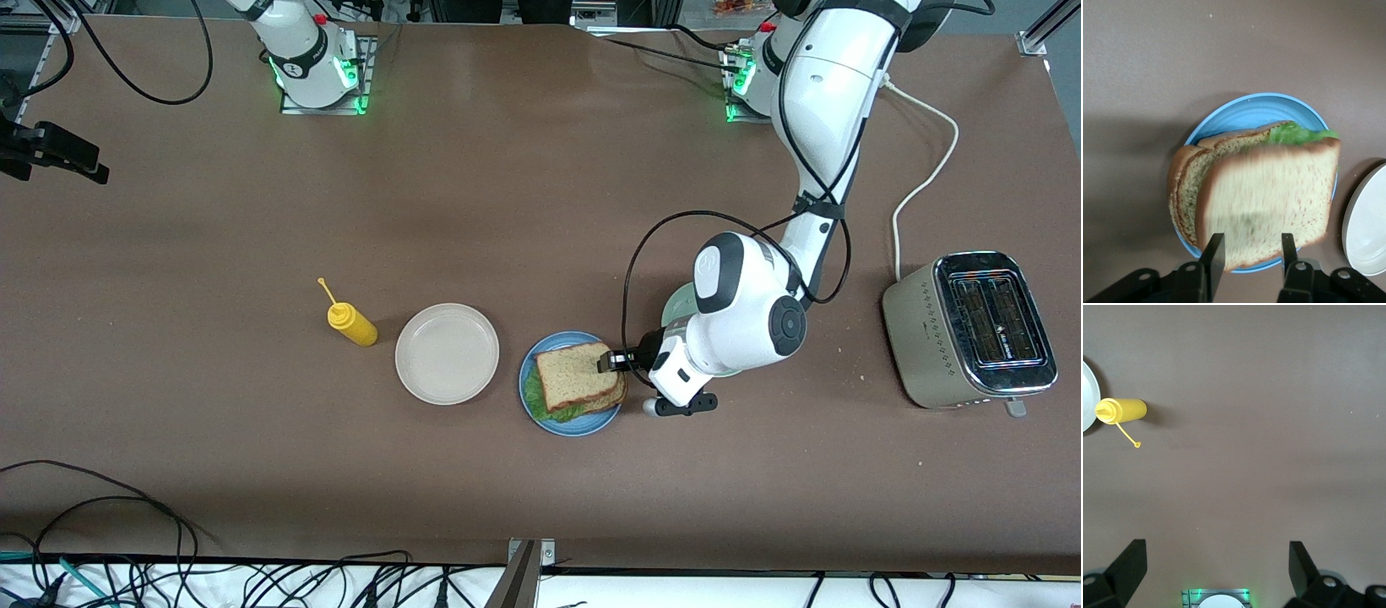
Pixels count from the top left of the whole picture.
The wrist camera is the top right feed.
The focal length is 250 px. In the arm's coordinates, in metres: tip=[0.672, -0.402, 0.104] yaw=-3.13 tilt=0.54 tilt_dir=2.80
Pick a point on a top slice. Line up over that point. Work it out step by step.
Top slice: pixel (1266, 199)
Going straight down, the gripper lands at: (1230, 219)
Offset right in the picture ≈ 0.034 m
Offset up in the picture ≈ 0.009 m
Picture right, in the arm's axes = (cos(yaw), sin(yaw)) = (cos(-3.13), sin(-3.13)) = (-1.000, -0.012)
Picture up, in the arm's axes = (-sin(yaw), cos(yaw)) = (0.012, -1.000)
Move = offset right · picture right + offset up · picture up = 0.034 · (-1.000, -0.012) + 0.009 · (0.012, -1.000) = (-0.034, -0.009) m
Target = tip + move = (0.672, -0.402) + (-0.034, -0.009) = (0.638, -0.411) m
Length of the move = √((-0.034)² + (-0.009)²) = 0.035 m
Lined up to begin with (within 0.02 m)? 0.035 ≥ 0.02, so no
